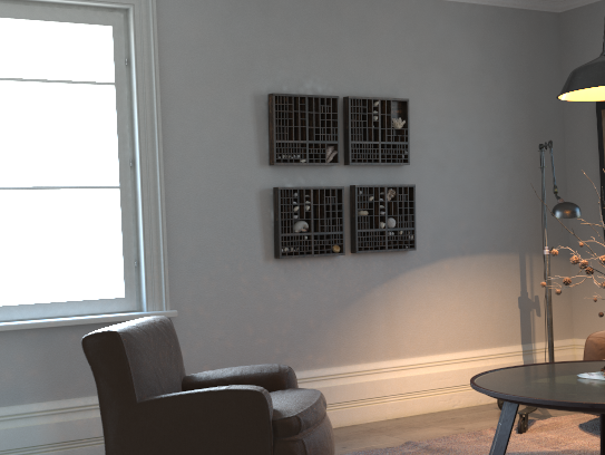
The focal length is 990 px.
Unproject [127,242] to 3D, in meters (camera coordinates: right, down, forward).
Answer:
(-0.95, 0.08, 5.31)

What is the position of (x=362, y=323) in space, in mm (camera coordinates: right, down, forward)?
(367, 593, 6105)

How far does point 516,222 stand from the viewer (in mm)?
6848

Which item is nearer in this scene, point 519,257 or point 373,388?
point 373,388

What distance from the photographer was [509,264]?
680cm

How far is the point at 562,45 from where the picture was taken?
23.4 feet

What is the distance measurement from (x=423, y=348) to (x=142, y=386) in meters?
2.79

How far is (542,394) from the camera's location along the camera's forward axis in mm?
3846

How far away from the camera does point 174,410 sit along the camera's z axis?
3.88 meters

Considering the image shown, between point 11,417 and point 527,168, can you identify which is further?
point 527,168

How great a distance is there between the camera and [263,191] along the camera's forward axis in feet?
18.9

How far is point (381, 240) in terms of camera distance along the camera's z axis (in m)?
6.14

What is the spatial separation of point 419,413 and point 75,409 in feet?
7.50

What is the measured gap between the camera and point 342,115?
6082mm

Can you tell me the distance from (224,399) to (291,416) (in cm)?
27

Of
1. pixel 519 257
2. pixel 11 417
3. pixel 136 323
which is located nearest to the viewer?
pixel 136 323

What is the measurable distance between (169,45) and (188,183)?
77cm

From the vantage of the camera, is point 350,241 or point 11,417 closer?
point 11,417

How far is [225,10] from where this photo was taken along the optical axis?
18.6 feet

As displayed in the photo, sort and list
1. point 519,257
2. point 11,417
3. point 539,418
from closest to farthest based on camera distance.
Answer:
point 11,417, point 539,418, point 519,257

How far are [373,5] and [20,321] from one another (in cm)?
296

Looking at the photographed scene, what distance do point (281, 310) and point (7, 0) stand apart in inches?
90.3

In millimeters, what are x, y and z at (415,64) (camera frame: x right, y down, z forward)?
(714, -1042, 6412)
